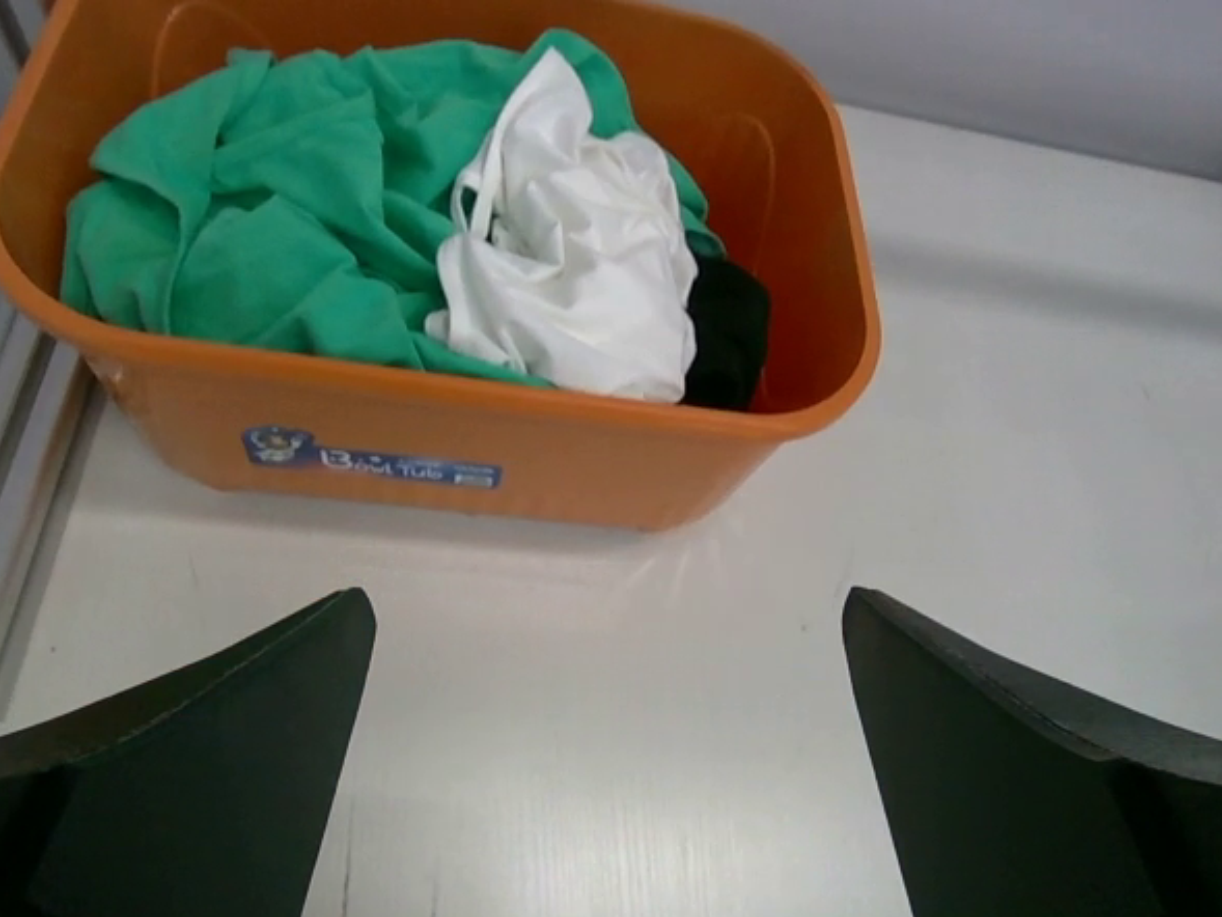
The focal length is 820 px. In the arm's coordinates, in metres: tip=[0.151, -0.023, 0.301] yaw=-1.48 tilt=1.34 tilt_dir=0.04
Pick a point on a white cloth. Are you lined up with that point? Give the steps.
White cloth: pixel (565, 270)
Spot straight below the gripper: (488, 794)
Error right in the image ≈ 0.007 m
Error up in the image ≈ 0.197 m
Image right, in the arm's axes = (cos(yaw), sin(yaw)) = (cos(-1.48), sin(-1.48)) = (0.091, -0.996)
Image up, in the arm's axes = (-sin(yaw), cos(yaw)) = (0.996, 0.091)
Move = error right * image right + error up * image up = 0.007 * (0.091, -0.996) + 0.197 * (0.996, 0.091) = (0.197, 0.011) m
Target = tip + move = (0.151, -0.023) + (0.197, 0.011) = (0.348, -0.012) m
Distance to move = sqrt(0.197^2 + 0.011^2) = 0.197 m
Lined up (within 0.02 m)? 0.197 >= 0.02, so no
